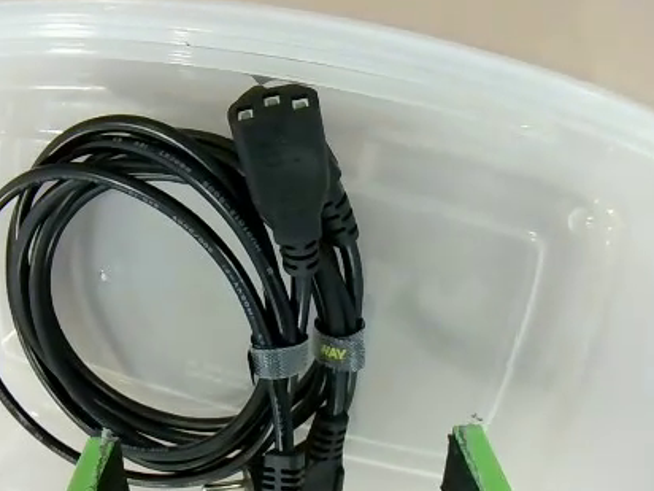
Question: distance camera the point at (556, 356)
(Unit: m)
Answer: 0.229 m

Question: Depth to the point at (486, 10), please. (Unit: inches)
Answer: 7.9 in

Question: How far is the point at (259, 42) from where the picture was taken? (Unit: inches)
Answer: 4.3 in

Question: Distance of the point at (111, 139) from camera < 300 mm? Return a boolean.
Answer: True

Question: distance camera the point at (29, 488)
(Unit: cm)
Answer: 30.5 cm

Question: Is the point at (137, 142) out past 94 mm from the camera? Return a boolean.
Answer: True

